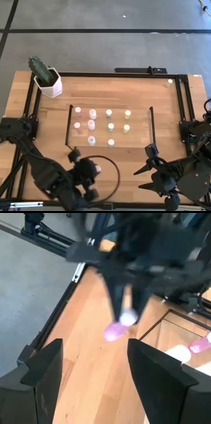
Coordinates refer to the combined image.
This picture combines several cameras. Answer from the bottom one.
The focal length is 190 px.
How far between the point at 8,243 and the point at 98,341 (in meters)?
1.691

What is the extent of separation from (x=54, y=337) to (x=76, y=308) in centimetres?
12.2

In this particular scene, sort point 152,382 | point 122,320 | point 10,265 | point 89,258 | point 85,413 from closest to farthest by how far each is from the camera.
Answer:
point 152,382, point 89,258, point 122,320, point 85,413, point 10,265

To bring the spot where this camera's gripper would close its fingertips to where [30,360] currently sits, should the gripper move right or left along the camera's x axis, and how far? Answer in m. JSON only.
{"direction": "left", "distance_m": 0.023}

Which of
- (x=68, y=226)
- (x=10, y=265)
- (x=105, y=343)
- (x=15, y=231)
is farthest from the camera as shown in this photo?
(x=68, y=226)

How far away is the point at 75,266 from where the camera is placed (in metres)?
1.843

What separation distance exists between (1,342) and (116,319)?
1.211 m

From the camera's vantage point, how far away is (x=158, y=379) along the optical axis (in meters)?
0.079

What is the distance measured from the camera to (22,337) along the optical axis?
4.247 ft

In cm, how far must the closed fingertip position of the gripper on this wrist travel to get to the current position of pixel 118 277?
15.9

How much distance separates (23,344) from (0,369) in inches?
8.70

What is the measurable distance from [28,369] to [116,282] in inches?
8.18

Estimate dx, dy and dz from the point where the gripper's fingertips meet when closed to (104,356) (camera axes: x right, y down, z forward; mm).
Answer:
(4, 90, 432)

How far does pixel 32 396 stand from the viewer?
2.30 inches

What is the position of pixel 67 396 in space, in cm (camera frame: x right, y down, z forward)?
(-9.2, 18.9, 45.3)

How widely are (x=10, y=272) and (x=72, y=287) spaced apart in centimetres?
120.9

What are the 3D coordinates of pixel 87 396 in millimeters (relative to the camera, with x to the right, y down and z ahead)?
(-45, 193, 468)

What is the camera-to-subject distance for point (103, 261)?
23.3 centimetres

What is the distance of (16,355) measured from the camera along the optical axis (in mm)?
1219

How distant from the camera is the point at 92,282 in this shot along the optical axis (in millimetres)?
674

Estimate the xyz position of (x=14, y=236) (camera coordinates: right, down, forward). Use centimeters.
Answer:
(-91.9, -83.7, 181.0)

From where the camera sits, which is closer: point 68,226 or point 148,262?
point 148,262

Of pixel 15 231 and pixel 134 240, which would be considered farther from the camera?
pixel 15 231

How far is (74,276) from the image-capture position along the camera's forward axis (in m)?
0.645

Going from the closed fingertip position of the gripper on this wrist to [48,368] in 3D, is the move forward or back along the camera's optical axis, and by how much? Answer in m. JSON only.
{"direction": "back", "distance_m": 0.038}

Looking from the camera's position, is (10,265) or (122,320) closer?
(122,320)

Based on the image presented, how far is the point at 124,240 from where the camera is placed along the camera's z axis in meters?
0.243
